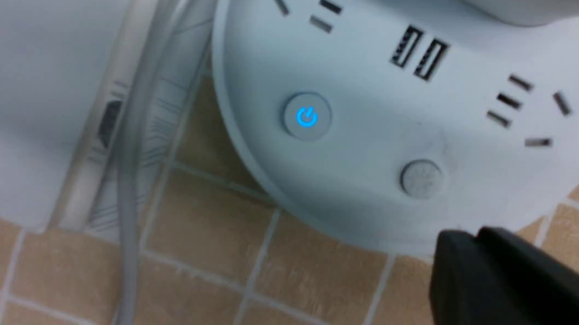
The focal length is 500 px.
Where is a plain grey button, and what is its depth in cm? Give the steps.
Pixel: (421, 178)
Opposite edges: (400, 179), (444, 179)
Span in the image = 444 − 400 = 44 px
Real span ≈ 1.4 cm
Depth = focal length × real span / span in the image = 500 × 1.4 / 44 = 15.9 cm
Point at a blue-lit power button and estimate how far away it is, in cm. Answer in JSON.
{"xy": [306, 116], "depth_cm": 15.8}
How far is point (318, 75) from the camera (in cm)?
15.8
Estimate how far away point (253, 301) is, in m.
0.200
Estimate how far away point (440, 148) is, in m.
0.158
